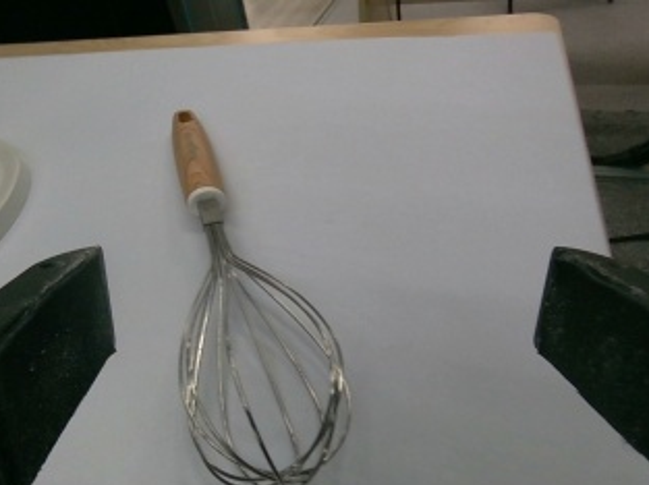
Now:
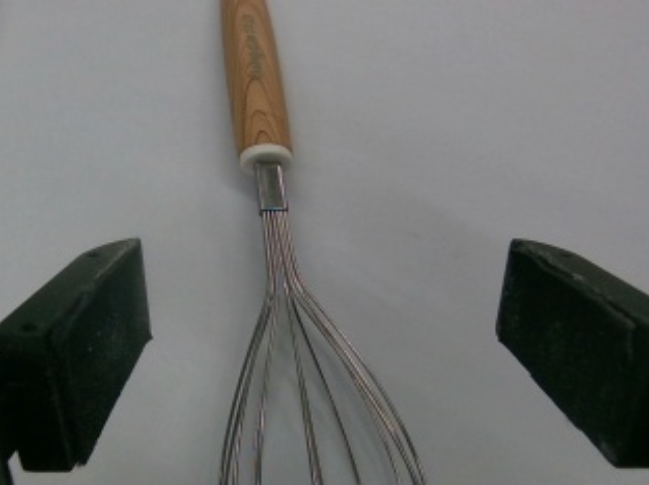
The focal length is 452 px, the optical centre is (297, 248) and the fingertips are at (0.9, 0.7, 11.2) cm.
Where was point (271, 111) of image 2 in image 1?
[205, 171]
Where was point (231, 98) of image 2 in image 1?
[179, 176]
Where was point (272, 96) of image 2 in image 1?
[205, 164]
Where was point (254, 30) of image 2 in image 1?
[191, 138]
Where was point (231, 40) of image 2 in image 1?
[178, 148]
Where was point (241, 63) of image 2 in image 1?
[184, 155]
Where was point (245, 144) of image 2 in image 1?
[188, 194]
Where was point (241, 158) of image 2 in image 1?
[188, 205]
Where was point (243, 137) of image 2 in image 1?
[186, 190]
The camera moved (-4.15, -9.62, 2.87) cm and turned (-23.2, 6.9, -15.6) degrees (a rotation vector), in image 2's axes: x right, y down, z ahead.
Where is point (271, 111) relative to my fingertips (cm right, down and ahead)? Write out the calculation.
Same point in image 1: (205, 171)
Lens distortion: small
Without the rotation = (205, 171) rotated by (23.2, -6.9, 15.6) degrees = (182, -86)
Disparity in y = -86 - 111 = -197 px
Pixels from centre = -86 - 248 = -334 px
Depth = (focal length * move down - pixels from centre * move ahead) / disparity = (452 * (-9.62) - (-334) * 2.87) / (-197) = (-4348.24 - (-958.58)) / (-197) = -3389.66 / (-197) = 17.2 cm
Right of the camera = (x - centre x) * depth / focal length = (271 - 297) * 17.2 / 452 = -1.0 cm
Down from the camera = (y - centre y) * depth / focal length = (111 - 248) * 17.2 / 452 = -5.2 cm
From the fingertips = (right, down, depth) - fingertips = (-1.0, -5.2, 17.2) - (0.9, 0.7, 11.2) = (-1.9, -5.9, 6.0) cm
Between the fingers? no
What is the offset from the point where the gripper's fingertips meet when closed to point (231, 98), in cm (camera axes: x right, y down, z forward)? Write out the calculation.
Same point in image 1: (179, 176)
Lens distortion: small
Without the rotation = (179, 176) rotated by (23.2, -6.9, 15.6) degrees = (149, -91)
Disparity in y = -91 - 98 = -189 px
Pixels from centre = -91 - 248 = -339 px
Depth = (focal length * move down - pixels from centre * move ahead) / disparity = (452 * (-9.62) - (-339) * 2.87) / (-189) = (-4348.24 - (-972.93)) / (-189) = -3375.31 / (-189) = 17.9 cm
Right of the camera = (x - centre x) * depth / focal length = (231 - 297) * 17.9 / 452 = -2.6 cm
Down from the camera = (y - centre y) * depth / focal length = (98 - 248) * 17.9 / 452 = -5.9 cm
From the fingertips = (right, down, depth) - fingertips = (-2.6, -5.9, 17.9) - (0.9, 0.7, 11.2) = (-3.5, -6.6, 6.7) cm
Between the fingers? no
